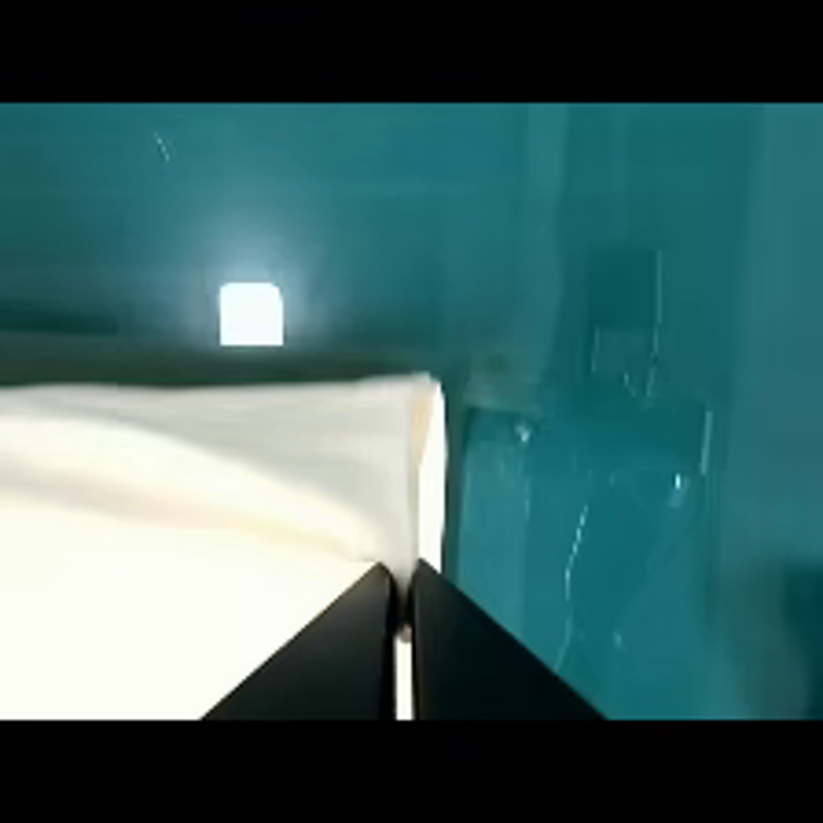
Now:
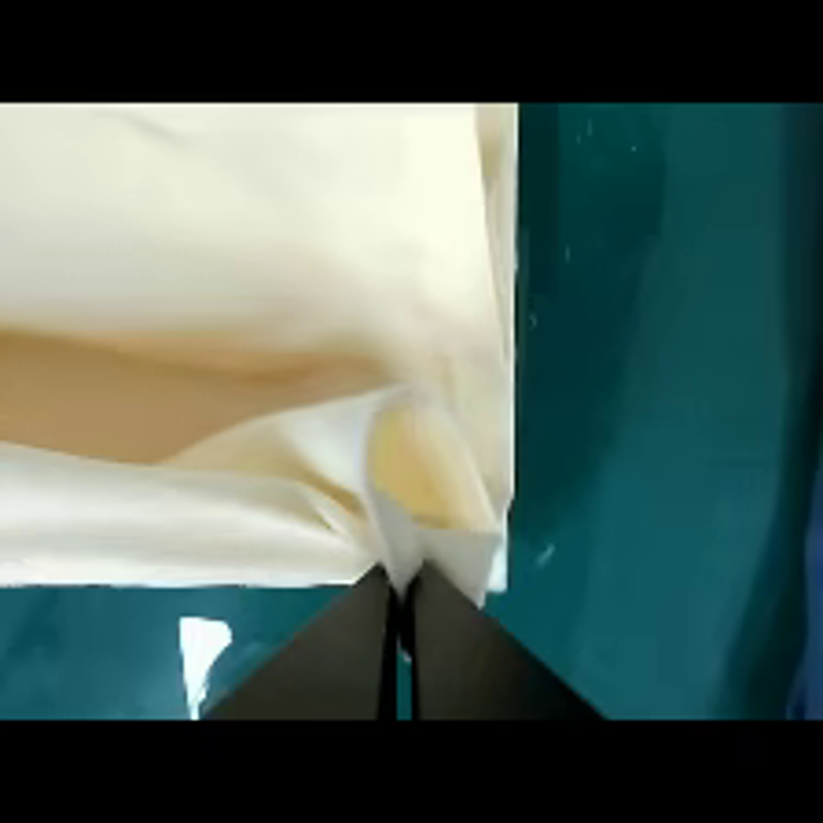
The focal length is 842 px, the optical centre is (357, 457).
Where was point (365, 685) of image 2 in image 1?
on the gripper
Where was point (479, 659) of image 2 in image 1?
on the gripper
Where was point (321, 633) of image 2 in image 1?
on the gripper
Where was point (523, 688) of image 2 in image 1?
on the gripper
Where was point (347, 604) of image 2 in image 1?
on the gripper
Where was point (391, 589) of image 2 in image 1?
on the gripper
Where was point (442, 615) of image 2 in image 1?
on the gripper
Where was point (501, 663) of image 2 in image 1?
on the gripper
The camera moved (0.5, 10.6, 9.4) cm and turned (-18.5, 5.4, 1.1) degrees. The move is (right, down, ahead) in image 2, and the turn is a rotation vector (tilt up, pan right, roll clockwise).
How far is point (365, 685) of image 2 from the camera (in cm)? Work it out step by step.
In image 1: it moves with the camera, so can't triangulate
Depth by eye ≈ 11.8 cm
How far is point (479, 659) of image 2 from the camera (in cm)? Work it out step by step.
In image 1: it moves with the camera, so can't triangulate
Depth by eye ≈ 12.0 cm
